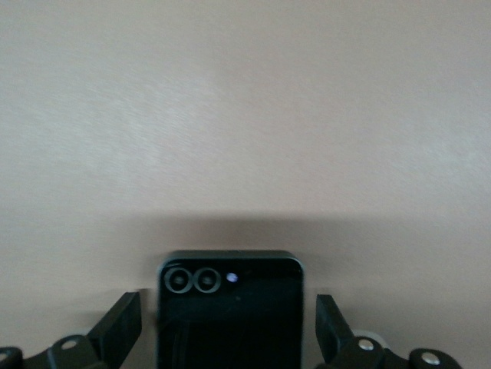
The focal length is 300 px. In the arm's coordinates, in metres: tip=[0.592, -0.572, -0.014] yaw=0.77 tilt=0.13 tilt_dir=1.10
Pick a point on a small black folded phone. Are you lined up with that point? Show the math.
Small black folded phone: at (230, 315)
Spot straight below the gripper: (229, 300)
Gap right in the image ≈ -0.001 m
Gap up in the image ≈ 0.004 m
Image right, in the arm's axes = (cos(yaw), sin(yaw)) = (cos(0.77), sin(0.77)) = (0.718, 0.696)
Image up, in the arm's axes = (-sin(yaw), cos(yaw)) = (-0.696, 0.718)
Move = gap right × image right + gap up × image up = -0.001 × (0.718, 0.696) + 0.004 × (-0.696, 0.718) = (-0.004, 0.002) m
New position = tip + move = (0.592, -0.572) + (-0.004, 0.002) = (0.588, -0.570) m
Length of the move = √((-0.004)² + 0.002²) = 0.004 m
Lined up (within 0.02 m)? 0.004 < 0.02, so yes
